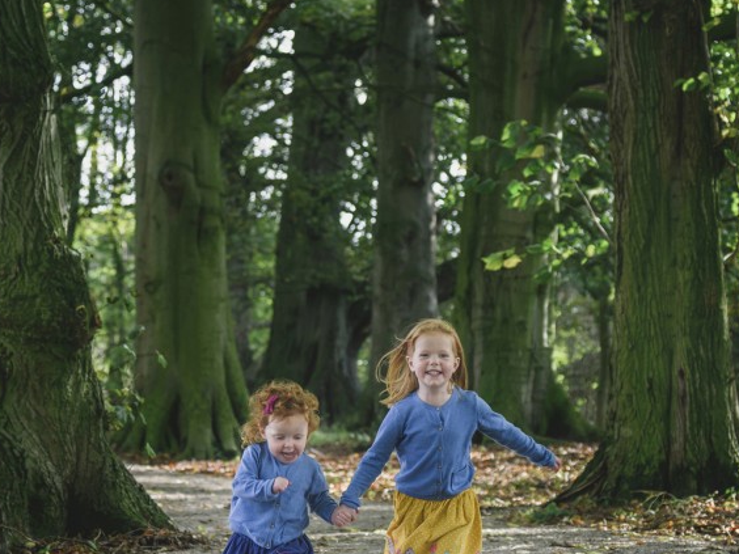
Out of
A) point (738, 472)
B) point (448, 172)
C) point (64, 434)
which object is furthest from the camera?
point (448, 172)

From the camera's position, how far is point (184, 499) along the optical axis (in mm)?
12116

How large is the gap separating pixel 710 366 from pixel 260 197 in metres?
17.0

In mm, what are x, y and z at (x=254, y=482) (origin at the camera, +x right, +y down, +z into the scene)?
(-499, 895, 5389)

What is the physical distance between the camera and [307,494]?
5.47m

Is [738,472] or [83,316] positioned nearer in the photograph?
[83,316]

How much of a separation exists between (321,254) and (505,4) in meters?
9.37

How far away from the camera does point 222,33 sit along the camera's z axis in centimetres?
2160

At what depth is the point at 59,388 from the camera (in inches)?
334

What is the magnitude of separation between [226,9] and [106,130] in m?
4.00

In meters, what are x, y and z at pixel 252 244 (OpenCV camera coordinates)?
(-2.81, -0.78, 29.93)

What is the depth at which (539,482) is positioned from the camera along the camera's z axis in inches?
548

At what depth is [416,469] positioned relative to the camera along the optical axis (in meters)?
5.40

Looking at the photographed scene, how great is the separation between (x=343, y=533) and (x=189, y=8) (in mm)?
9165

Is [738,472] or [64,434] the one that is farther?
[738,472]

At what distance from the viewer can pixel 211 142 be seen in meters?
17.3

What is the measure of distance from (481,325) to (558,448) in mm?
2210

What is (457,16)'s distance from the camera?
22.1 m

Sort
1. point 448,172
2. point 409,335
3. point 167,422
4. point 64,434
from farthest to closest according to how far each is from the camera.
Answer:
point 448,172 → point 167,422 → point 64,434 → point 409,335

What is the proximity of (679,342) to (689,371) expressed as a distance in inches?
10.6

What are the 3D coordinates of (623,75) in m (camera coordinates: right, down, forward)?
(2.29, -1.82, 11.29)

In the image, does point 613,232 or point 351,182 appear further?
point 351,182

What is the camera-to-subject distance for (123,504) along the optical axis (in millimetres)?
8933
